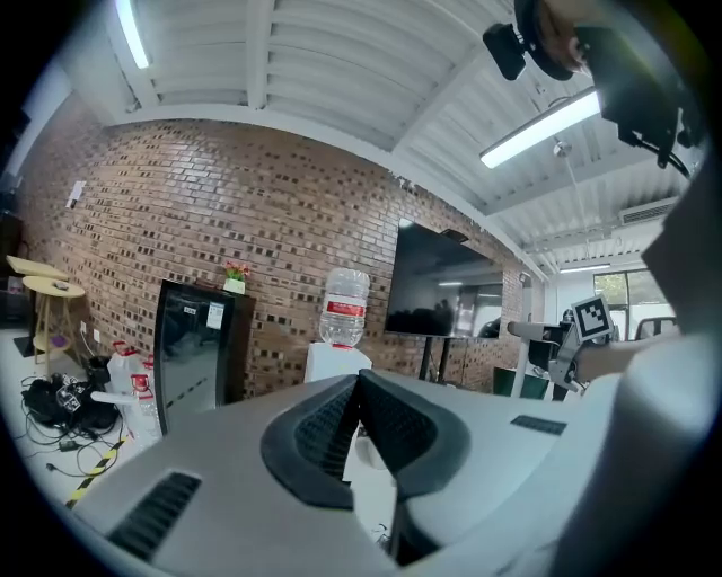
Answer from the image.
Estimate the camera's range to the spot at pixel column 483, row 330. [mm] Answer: 1353 mm
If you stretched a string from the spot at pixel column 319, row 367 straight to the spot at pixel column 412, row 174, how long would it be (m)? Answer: 2.12 m
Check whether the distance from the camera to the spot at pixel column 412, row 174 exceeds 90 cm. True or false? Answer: true
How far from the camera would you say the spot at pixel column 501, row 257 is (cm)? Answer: 247 cm
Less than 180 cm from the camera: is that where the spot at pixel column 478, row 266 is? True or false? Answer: true
